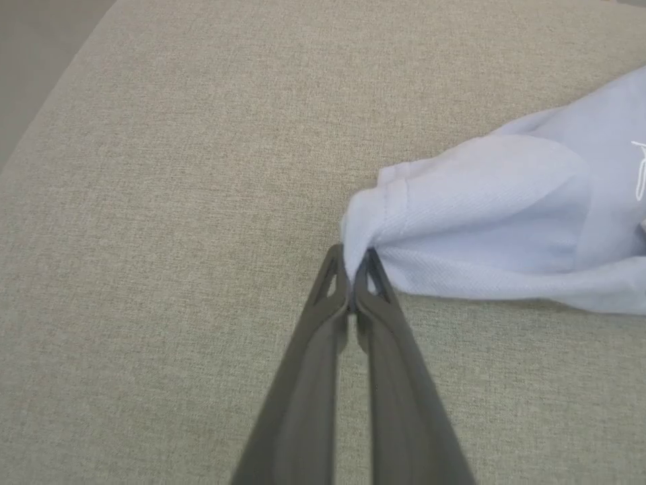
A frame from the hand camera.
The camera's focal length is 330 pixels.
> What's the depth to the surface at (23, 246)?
Judging by eye, the surface at (23, 246) is 214 millimetres from the camera.
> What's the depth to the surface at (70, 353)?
Judging by eye, the surface at (70, 353) is 186 millimetres from the camera.
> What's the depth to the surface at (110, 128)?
Judging by eye, the surface at (110, 128) is 239 millimetres from the camera.
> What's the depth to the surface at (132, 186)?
Judging by eye, the surface at (132, 186) is 218 millimetres from the camera.
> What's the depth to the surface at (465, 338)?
Judging by eye, the surface at (465, 338) is 170 millimetres from the camera.
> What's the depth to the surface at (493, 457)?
Judging by eye, the surface at (493, 457) is 155 millimetres from the camera.
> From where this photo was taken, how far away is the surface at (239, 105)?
The z-distance from the camera to the surface at (239, 105) is 232 millimetres.
